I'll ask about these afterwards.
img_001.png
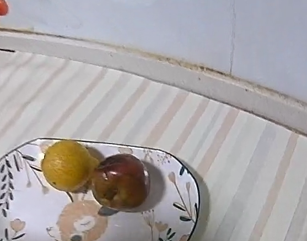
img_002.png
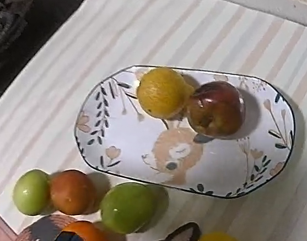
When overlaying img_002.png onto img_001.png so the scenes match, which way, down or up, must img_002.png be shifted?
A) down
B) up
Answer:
A
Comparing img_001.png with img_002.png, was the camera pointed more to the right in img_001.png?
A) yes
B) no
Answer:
A
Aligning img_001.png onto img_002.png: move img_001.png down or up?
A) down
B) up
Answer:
B
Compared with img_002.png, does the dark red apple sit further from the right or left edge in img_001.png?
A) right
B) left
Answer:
A
